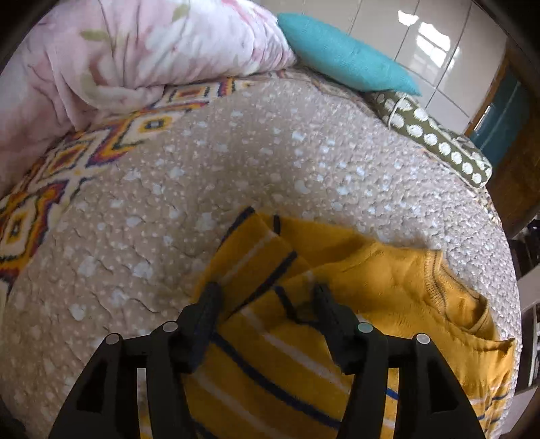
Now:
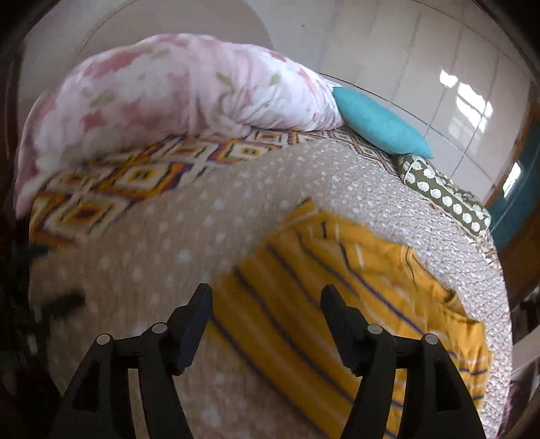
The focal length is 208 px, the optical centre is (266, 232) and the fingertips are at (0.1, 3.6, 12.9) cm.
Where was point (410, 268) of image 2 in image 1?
[438, 289]
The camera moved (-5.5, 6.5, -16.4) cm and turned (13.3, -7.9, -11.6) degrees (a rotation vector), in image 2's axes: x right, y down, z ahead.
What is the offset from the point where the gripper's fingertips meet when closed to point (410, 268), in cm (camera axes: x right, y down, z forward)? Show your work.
Match in image 1: (438, 289)
Lens distortion: too large to triangulate
Estimated depth ≈ 26.1 cm
Right of the camera ≈ 22.1 cm
Down from the camera ≈ 5.5 cm
Offset = (right, down, depth) − fingertips = (22.1, 5.5, 26.1) − (0.1, 3.6, 12.9) = (22.0, 1.9, 13.2) cm
Is that point where the fingertips would close? no
